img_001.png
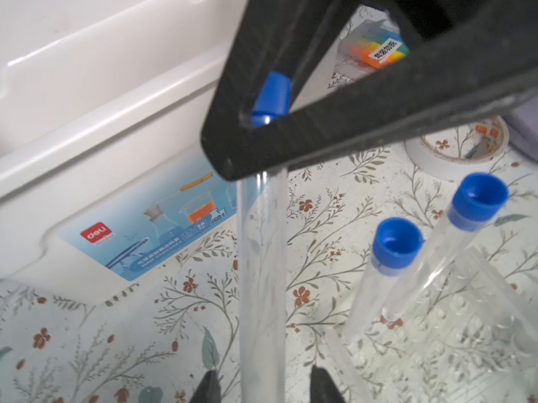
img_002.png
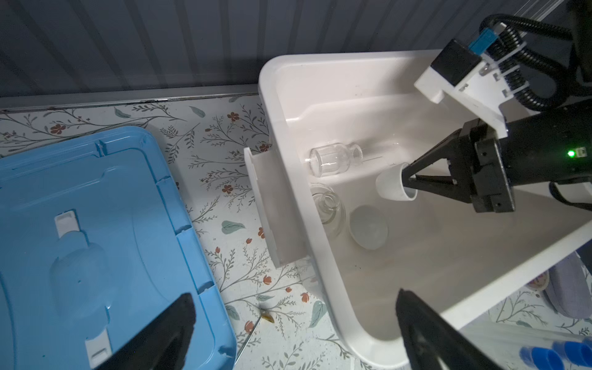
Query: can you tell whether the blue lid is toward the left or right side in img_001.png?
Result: Right.
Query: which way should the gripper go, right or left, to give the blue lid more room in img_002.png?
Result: Right.
